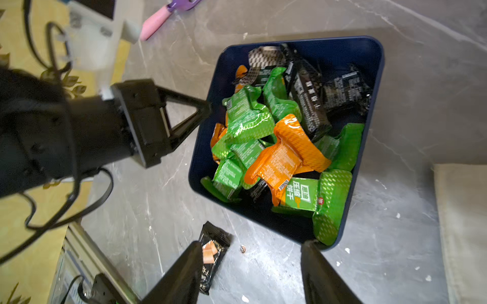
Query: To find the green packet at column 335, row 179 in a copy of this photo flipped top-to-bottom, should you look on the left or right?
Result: Right.
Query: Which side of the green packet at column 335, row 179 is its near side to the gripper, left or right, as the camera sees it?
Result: Left.
